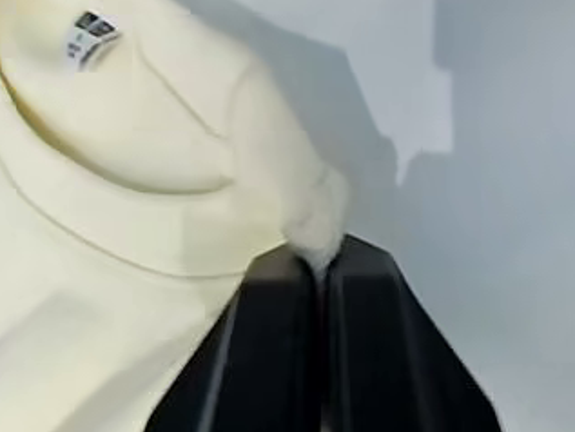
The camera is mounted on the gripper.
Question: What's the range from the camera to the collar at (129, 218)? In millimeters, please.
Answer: Depth: 127 millimeters.

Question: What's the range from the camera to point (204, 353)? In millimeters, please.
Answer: Depth: 68 millimeters.

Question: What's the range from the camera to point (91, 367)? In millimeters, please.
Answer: Depth: 132 millimeters.

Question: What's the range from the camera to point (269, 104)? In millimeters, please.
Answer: Depth: 113 millimeters.

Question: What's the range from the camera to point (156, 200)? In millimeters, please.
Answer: Depth: 123 millimeters.

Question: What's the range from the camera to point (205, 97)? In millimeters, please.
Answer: Depth: 120 millimeters.

